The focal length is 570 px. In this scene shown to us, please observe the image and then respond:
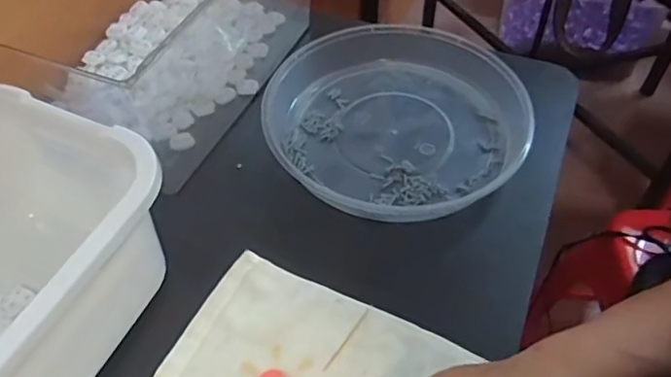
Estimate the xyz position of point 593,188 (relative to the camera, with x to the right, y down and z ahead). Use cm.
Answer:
(66.8, -0.1, 147.7)

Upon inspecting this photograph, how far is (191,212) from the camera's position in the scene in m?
0.507

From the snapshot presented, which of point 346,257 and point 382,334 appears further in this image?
point 346,257

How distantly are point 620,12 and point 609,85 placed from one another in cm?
98.2

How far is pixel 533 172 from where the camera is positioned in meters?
0.586

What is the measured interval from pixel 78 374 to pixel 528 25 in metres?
1.744

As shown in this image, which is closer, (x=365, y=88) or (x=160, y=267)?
(x=160, y=267)

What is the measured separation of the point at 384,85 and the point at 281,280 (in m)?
0.245

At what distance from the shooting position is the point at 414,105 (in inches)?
21.92

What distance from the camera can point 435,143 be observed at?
526mm

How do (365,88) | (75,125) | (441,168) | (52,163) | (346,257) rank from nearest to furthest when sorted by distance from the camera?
1. (75,125)
2. (52,163)
3. (441,168)
4. (365,88)
5. (346,257)

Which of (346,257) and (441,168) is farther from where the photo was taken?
(346,257)

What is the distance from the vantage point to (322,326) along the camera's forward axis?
412 mm

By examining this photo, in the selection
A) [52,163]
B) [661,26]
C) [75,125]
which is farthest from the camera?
[661,26]

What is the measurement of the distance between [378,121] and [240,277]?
0.204 meters

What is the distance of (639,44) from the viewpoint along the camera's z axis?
1.705 meters

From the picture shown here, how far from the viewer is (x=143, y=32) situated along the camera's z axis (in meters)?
0.601

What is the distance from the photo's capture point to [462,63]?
579mm

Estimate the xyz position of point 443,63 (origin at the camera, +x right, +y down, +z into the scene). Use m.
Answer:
(0.111, -0.128, 0.587)

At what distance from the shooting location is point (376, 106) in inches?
21.80

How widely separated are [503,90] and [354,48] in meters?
0.157

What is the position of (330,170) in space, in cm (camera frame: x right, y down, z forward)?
(-0.5, -1.6, 51.1)

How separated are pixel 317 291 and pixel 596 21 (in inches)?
62.87
